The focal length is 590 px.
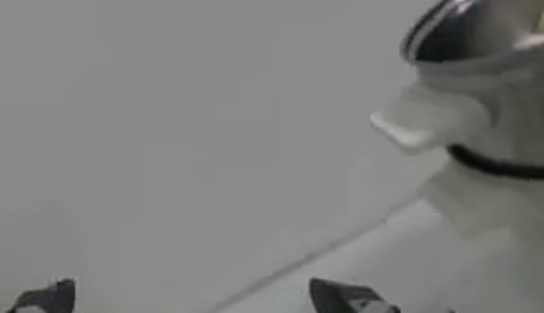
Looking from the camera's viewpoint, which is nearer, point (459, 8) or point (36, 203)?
point (459, 8)

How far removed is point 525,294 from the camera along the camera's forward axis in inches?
19.38

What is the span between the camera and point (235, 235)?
69.5cm

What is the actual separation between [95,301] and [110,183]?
0.150 m

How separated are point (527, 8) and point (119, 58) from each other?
0.382 metres

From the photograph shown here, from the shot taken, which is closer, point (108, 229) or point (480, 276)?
point (480, 276)

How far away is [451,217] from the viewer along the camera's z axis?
0.378 meters

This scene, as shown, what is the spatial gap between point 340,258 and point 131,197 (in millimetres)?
246

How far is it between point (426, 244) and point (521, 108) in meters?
0.333

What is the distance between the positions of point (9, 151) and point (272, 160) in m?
0.298

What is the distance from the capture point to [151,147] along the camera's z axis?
651 millimetres

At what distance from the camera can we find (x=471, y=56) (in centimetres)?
46.6

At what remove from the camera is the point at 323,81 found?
669 mm

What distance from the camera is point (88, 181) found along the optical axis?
2.121 feet

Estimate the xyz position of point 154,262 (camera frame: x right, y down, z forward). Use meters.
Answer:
(-0.140, 0.125, 0.685)

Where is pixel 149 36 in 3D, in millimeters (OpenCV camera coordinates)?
(-133, -130, 623)

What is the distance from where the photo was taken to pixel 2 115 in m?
0.612

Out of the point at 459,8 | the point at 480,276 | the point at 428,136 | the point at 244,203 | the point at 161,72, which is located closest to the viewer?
the point at 428,136

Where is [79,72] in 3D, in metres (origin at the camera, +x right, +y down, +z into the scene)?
(-0.210, -0.092, 0.618)

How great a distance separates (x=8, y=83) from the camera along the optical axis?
606mm

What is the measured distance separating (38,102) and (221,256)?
0.277 m

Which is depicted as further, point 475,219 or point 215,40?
point 215,40

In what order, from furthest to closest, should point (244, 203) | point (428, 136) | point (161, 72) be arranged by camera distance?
1. point (244, 203)
2. point (161, 72)
3. point (428, 136)
